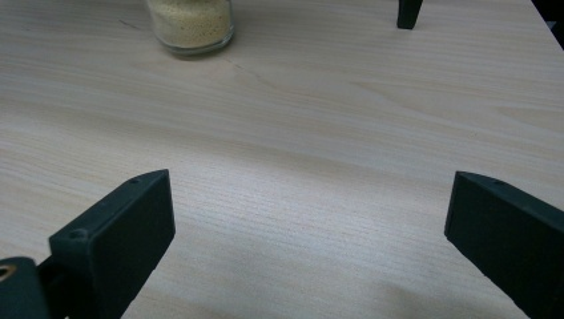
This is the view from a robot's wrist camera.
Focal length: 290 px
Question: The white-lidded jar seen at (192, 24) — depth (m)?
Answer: 0.265

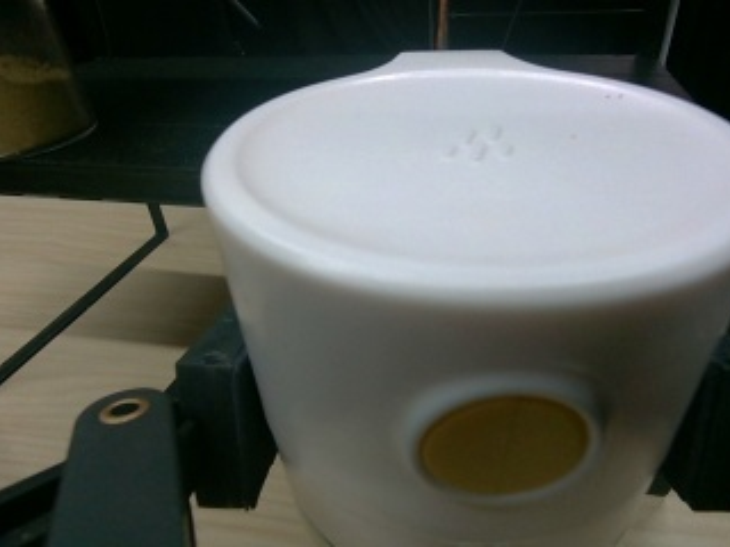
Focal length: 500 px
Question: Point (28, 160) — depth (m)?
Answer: 0.195

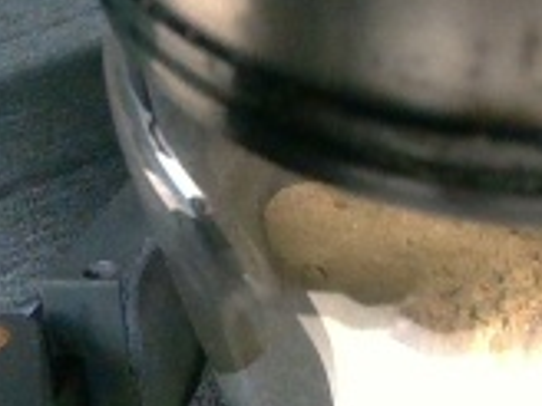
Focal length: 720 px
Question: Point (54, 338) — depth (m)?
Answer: 0.076

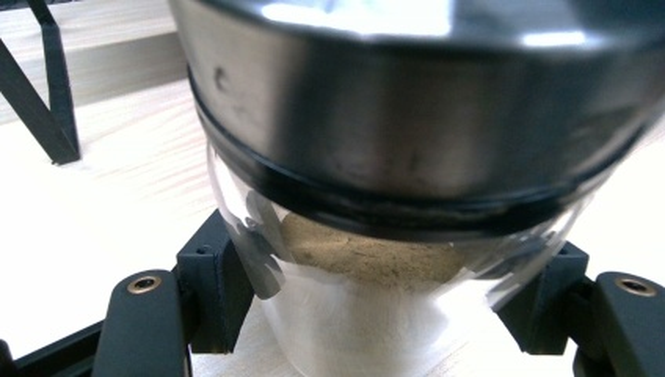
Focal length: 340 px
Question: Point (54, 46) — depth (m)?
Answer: 0.302

